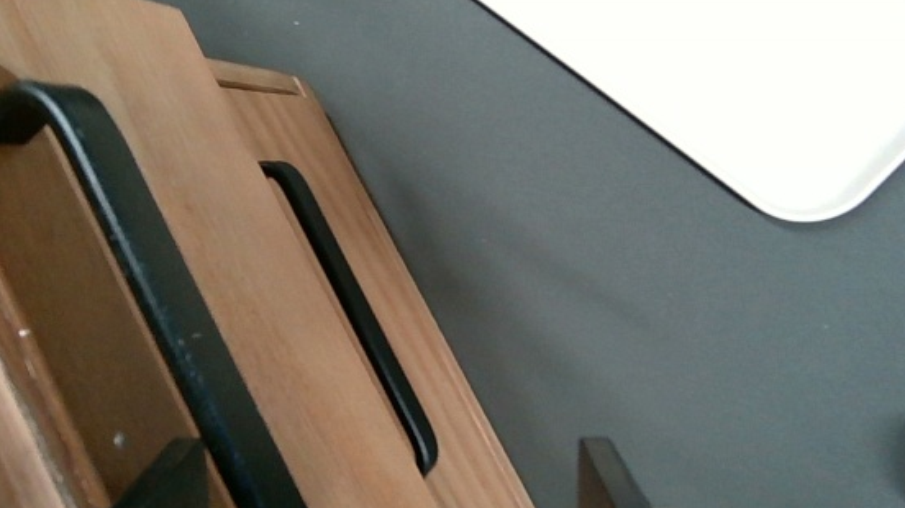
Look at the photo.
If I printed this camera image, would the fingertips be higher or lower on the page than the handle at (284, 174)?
lower
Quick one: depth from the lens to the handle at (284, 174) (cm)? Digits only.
30.4
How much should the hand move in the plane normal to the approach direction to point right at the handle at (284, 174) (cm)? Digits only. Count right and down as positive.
-5.9, -6.2
